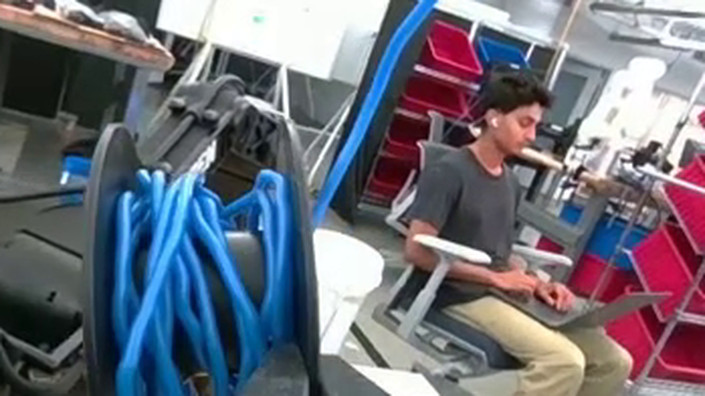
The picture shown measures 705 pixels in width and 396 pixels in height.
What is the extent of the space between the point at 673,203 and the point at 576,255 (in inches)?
19.71

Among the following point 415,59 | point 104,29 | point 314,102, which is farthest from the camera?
point 314,102

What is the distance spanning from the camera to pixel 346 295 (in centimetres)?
196.3

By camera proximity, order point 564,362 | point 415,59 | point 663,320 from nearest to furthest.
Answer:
1. point 564,362
2. point 663,320
3. point 415,59

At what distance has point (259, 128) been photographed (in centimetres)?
51.1

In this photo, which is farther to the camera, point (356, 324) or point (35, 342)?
point (356, 324)

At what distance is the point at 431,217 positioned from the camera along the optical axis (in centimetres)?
226.6

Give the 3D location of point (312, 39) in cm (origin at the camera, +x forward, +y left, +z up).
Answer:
(507.9, 33.0, 118.3)

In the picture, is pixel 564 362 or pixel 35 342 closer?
pixel 35 342

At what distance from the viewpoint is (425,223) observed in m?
2.257

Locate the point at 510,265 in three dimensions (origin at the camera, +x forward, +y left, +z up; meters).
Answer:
(2.417, -0.544, -0.246)

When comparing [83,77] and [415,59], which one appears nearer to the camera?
[83,77]

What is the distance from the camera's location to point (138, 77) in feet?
8.139

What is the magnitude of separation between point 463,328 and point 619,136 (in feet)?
5.968

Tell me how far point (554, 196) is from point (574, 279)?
18.48 inches

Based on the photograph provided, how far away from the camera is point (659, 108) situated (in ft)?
12.019

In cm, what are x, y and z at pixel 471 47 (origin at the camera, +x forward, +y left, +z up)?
(487.8, -79.6, 103.3)

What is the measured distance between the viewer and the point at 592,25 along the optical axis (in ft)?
19.418

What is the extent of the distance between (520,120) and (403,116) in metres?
2.403

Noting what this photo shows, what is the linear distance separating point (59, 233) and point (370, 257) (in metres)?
1.789

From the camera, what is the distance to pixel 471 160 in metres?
2.365

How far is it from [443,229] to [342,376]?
2238 mm

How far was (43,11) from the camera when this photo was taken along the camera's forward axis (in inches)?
87.88
